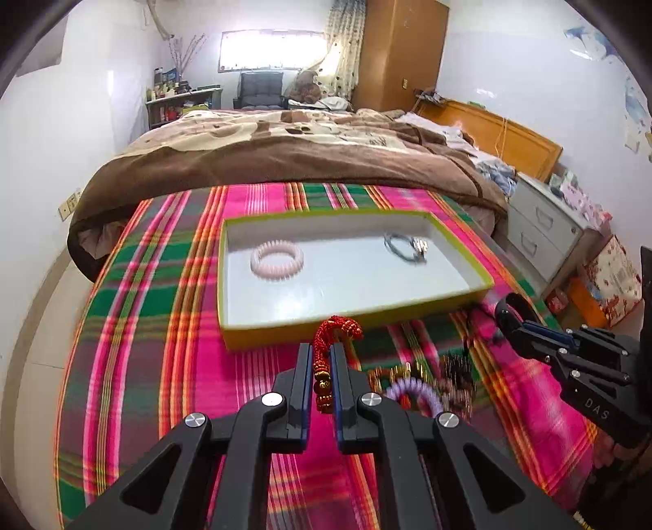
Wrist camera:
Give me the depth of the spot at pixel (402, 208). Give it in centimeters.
about 39.6 centimeters

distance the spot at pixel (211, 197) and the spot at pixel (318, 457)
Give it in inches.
about 14.8 inches

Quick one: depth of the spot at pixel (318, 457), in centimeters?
about 13.7 centimeters

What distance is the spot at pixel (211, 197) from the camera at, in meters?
about 0.355 meters

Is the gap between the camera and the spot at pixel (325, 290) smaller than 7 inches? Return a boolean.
false

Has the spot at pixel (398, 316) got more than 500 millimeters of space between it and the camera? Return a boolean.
false

